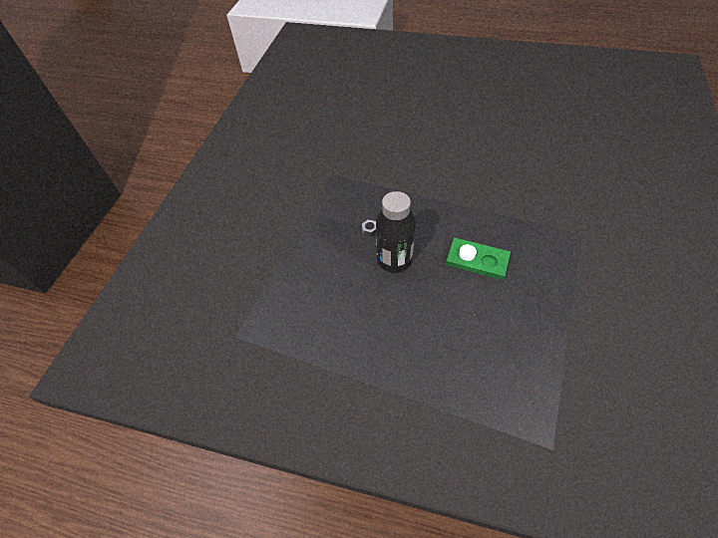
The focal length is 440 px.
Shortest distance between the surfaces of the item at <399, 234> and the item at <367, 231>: 23mm
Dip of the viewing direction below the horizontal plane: 55°
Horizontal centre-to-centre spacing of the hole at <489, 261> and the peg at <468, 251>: 27mm
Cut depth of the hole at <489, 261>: 5mm
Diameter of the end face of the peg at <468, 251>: 19mm
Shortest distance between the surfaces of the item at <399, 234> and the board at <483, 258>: 41mm
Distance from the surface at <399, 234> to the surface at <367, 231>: 93mm
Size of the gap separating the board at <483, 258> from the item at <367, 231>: 96mm
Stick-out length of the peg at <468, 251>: 7mm
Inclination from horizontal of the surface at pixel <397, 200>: 0°
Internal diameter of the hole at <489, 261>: 19mm
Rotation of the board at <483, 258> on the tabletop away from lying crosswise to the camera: 21°
